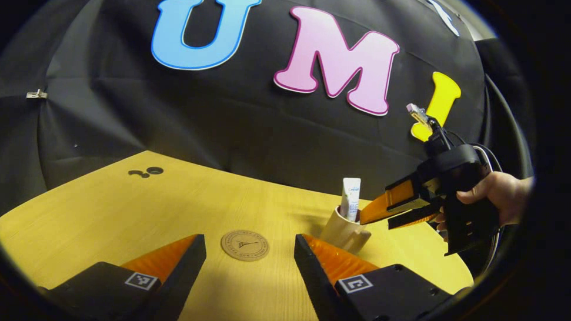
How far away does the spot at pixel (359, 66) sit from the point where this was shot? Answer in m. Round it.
Roughly 0.46 m.
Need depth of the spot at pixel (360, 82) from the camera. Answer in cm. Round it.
Roughly 48 cm.
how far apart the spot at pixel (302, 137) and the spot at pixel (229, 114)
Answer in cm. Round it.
Roughly 23 cm.
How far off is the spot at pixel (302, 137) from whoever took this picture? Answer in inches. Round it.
Roughly 22 in.
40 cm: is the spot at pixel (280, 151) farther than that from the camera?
Yes.
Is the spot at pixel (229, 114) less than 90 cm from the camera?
Yes.
